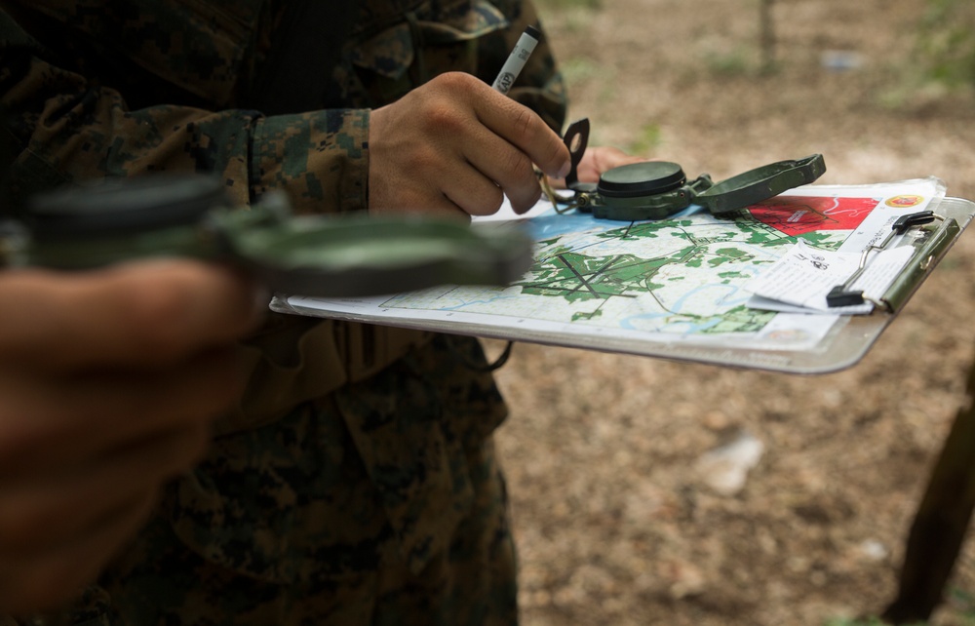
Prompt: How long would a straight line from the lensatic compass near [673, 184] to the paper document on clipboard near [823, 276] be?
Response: Around 12.5 centimetres.

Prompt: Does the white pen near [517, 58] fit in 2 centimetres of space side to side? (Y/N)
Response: Y.

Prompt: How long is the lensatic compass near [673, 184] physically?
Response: Around 15.0 centimetres.

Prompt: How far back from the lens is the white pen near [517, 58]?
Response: Around 64.9 centimetres.

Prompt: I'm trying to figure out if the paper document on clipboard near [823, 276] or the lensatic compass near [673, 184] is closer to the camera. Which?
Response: The paper document on clipboard.

